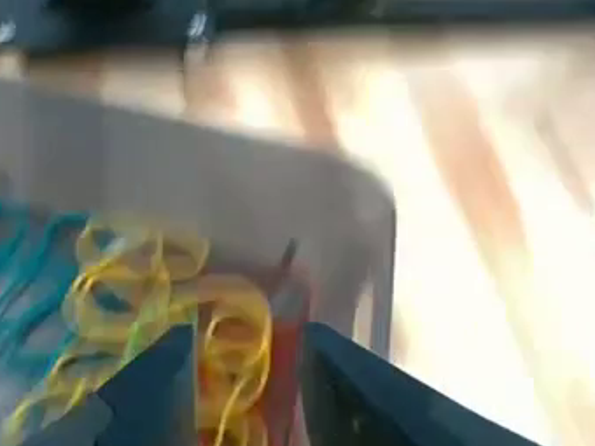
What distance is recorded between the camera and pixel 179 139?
29.4 centimetres

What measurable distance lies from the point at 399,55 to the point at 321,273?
168 mm

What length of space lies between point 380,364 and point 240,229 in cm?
19.5

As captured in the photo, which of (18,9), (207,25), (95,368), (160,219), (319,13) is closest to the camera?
(95,368)

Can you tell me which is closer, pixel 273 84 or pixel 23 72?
pixel 23 72

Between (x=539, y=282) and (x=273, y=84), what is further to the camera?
(x=273, y=84)

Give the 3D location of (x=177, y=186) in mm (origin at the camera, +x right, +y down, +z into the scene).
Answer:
(-60, -18, 280)

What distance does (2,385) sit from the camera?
0.673 ft

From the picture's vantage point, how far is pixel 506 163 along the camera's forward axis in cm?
34.5

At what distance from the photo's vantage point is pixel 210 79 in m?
0.325

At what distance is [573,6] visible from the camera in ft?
1.373

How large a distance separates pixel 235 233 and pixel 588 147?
0.225m

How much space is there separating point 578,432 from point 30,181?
0.276 m

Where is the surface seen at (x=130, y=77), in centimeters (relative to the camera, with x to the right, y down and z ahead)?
(-9.4, -8.2, 31.2)

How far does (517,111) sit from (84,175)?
25.9cm

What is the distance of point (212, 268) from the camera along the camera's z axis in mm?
261

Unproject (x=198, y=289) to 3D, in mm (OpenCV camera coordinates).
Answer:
(-45, 30, 252)

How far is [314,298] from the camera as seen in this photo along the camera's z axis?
270 mm

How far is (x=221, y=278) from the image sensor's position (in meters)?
0.259

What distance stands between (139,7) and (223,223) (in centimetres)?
13.7

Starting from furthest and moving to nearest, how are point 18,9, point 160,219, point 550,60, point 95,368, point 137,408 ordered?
point 550,60 > point 18,9 > point 160,219 > point 95,368 > point 137,408

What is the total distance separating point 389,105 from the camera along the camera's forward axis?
34.8cm

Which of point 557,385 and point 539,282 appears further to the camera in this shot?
point 539,282
